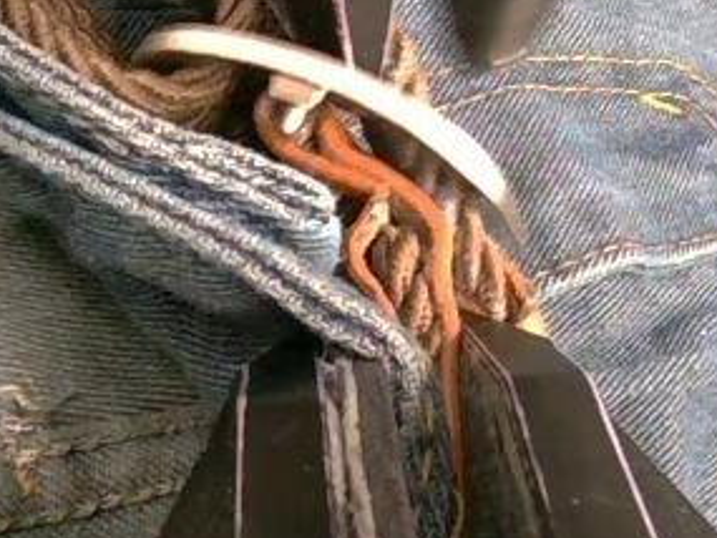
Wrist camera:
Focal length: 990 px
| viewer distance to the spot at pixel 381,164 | 9.4 centimeters |
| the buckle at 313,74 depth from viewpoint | 9.3 centimeters |
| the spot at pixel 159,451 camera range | 10.5 centimeters |
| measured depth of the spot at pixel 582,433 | 7.4 centimeters |
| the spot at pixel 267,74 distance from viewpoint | 9.3 centimeters |
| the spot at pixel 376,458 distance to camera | 7.3 centimeters |
